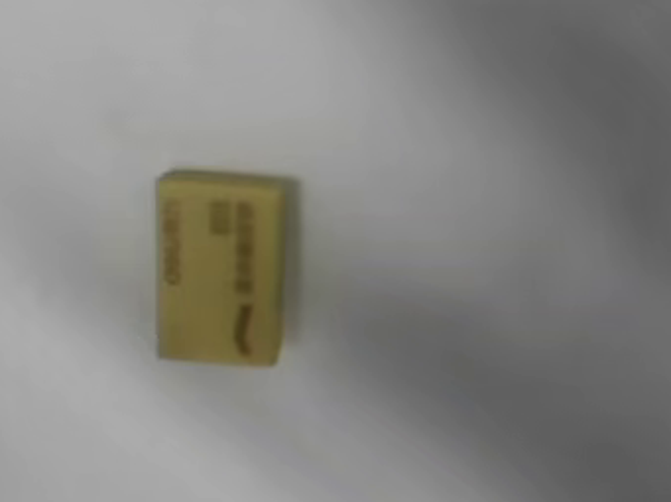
true width of the yellow eraser near <223, 221>: 21mm
the yellow eraser near <223, 221> major axis length: 33mm
the yellow eraser near <223, 221> distance to camera: 165mm
